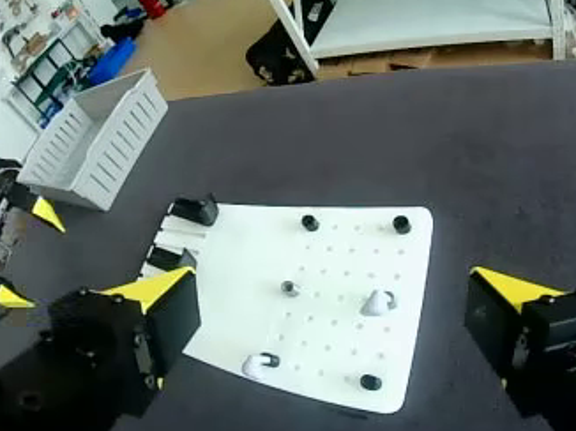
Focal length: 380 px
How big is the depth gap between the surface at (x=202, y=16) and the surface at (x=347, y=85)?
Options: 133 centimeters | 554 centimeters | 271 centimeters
271 centimeters
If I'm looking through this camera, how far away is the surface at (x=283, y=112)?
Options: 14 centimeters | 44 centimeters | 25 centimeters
44 centimeters
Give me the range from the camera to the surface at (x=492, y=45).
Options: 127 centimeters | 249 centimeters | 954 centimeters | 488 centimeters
127 centimeters
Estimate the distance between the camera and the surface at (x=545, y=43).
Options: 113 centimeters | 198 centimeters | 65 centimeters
113 centimeters
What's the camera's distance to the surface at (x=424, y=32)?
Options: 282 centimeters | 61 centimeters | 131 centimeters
131 centimeters
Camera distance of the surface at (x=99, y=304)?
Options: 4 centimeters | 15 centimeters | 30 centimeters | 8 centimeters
8 centimeters
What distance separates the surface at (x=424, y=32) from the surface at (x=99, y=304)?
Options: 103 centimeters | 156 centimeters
156 centimeters
